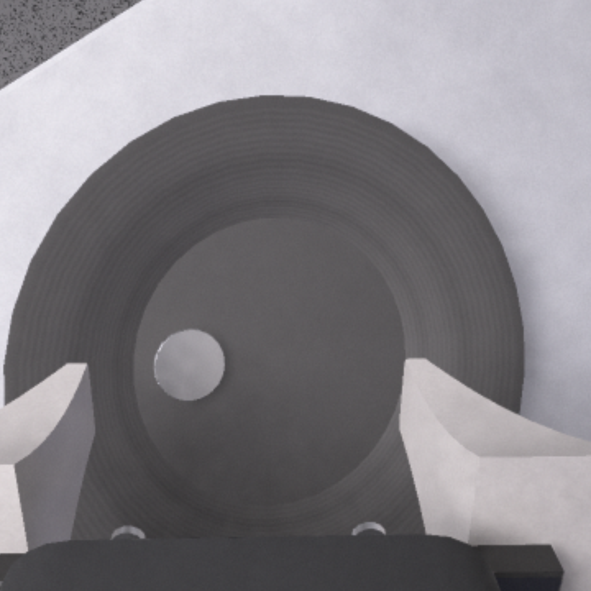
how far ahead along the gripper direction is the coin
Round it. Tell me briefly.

About 0.03 metres, forward only.

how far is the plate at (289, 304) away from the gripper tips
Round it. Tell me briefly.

Approximately 0.05 metres.

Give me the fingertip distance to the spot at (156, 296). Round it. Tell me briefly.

Close to 0.05 metres.

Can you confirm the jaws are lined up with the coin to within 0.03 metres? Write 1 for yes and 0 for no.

1

